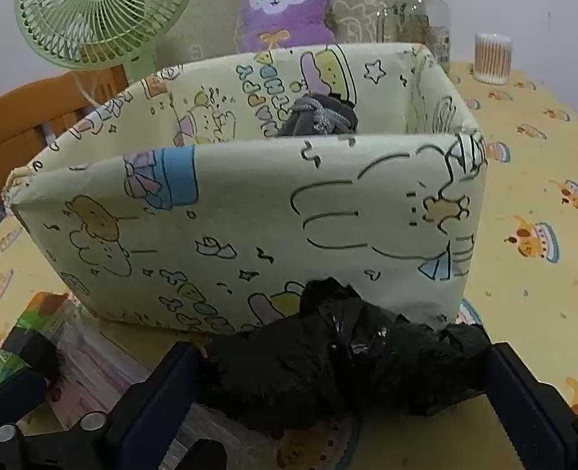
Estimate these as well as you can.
What's farther from the viewpoint: point x=237, y=293 or point x=289, y=151? Answer in a sentence.

Point x=237, y=293 is the farther one.

What's the depth of point x=166, y=14 in this frame? Answer in a sentence.

It's 33.2 centimetres away.

Estimate, in the real 3D scene, the distance from point x=289, y=151 to point x=166, y=14. Tell me briefly.

Somewhere around 36.2 centimetres.

Given 5 centimetres, is point x=214, y=359 nearer the camera than that? (yes/no)

No.

How far does the camera sit from point x=462, y=179? Answer in a sentence.

Point x=462, y=179 sits about 8.5 centimetres away.

